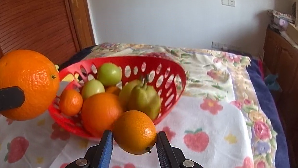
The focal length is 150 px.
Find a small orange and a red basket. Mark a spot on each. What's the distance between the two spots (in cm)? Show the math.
Small orange: pixel (134, 132), depth ≈ 11.1 cm
Red basket: pixel (169, 72), depth ≈ 28.6 cm
Difference across the image ≈ 9.9 cm
Depth difference = 28.6 - 11.1 = 17.5 cm
Distance = √(difference across the image² + depth difference²) = √(9.9² + 17.5²) = 20.1 cm
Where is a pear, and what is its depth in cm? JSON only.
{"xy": [146, 99], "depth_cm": 22.5}
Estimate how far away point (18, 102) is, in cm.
10.2
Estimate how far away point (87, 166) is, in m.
0.07
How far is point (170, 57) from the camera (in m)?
1.09
